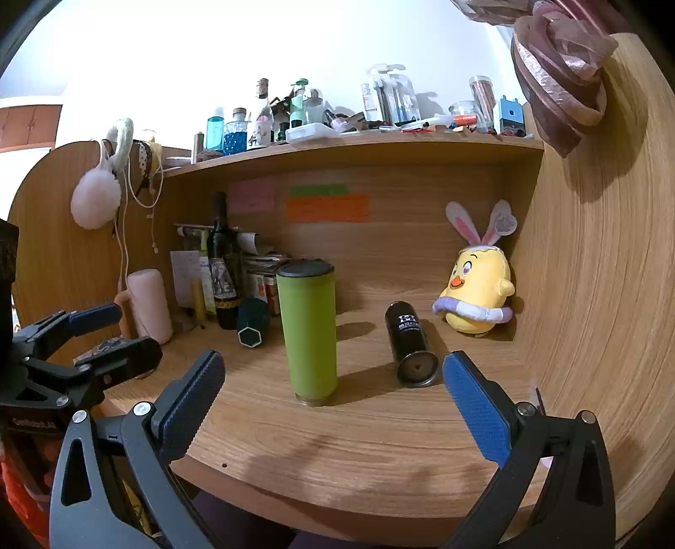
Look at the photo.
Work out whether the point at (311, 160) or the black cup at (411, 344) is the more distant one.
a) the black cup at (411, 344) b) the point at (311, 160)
b) the point at (311, 160)
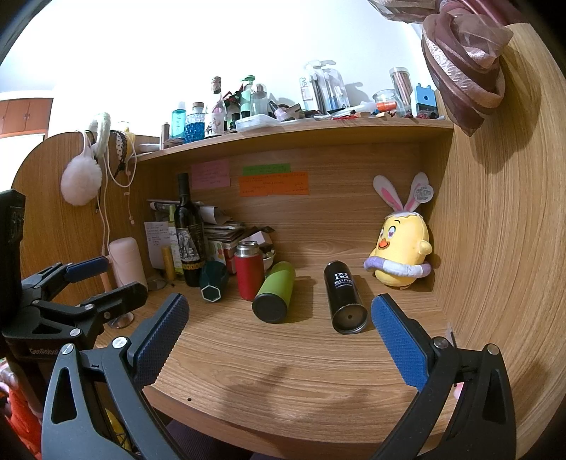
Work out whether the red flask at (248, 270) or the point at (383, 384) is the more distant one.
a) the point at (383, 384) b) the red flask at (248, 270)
b) the red flask at (248, 270)
